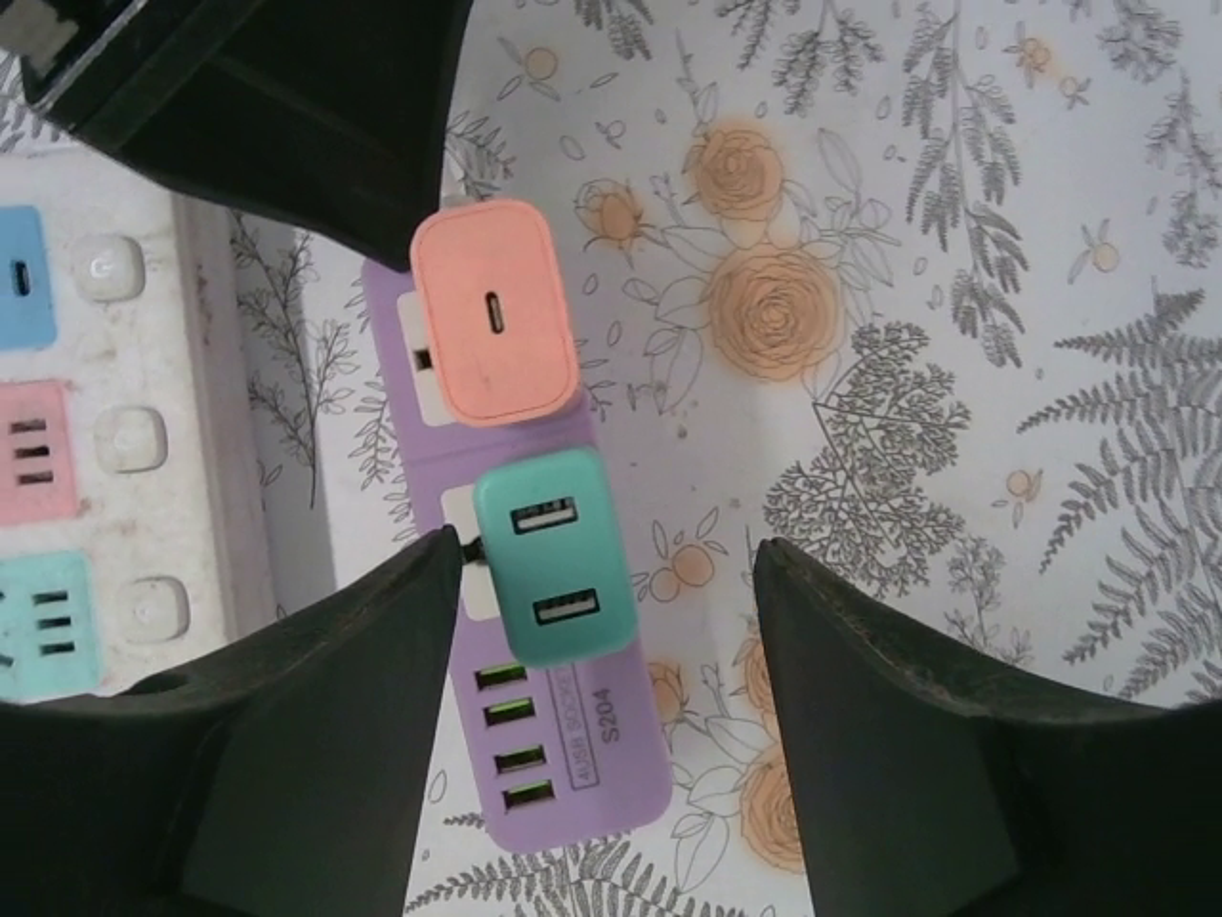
(1) What is the 3D position of the white power strip relative to the camera, given as x, y, z in cm with axes x right, y down, z forward?
Solution: (-11.7, 2.1, 18.2)
(2) What is the camera-relative position of the teal plug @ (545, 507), in cm, with the axes x right, y down, z forward?
Solution: (-1.3, 1.0, 14.3)
